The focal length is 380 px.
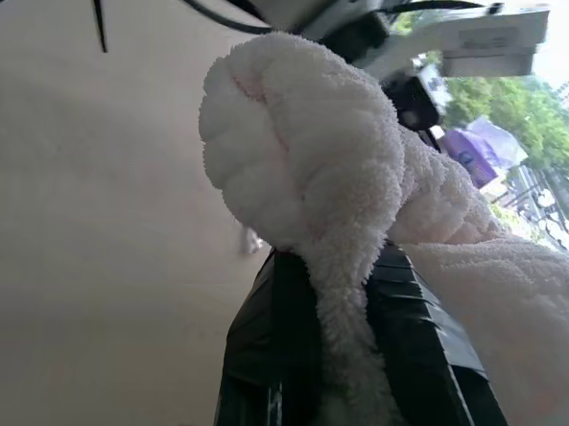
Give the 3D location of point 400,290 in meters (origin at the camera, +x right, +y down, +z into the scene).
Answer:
(0.019, 0.013, 0.061)

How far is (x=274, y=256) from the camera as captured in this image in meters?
0.072

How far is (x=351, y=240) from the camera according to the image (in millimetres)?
65

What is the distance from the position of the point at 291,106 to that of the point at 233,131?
0.015 m

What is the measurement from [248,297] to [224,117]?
0.045m

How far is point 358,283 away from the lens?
0.063 metres

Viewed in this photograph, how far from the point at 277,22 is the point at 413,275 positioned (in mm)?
181

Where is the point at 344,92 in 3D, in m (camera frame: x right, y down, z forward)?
(0.013, -0.026, 0.081)

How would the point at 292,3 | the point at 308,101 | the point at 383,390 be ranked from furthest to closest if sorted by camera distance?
the point at 292,3 → the point at 308,101 → the point at 383,390

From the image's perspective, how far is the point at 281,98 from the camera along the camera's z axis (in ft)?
0.282

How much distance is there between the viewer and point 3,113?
228mm

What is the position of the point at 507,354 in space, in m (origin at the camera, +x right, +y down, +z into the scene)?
(0.048, 0.031, 0.082)

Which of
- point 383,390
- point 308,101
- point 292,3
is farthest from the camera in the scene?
point 292,3

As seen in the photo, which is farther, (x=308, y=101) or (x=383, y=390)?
(x=308, y=101)

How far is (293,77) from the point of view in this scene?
8.6 centimetres

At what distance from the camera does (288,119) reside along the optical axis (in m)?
0.083

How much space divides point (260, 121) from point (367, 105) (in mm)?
25

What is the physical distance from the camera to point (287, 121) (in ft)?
0.273

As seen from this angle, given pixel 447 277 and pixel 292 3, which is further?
pixel 292 3

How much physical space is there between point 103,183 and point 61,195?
26mm

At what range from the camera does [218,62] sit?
0.334ft

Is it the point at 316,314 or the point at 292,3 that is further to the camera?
the point at 292,3
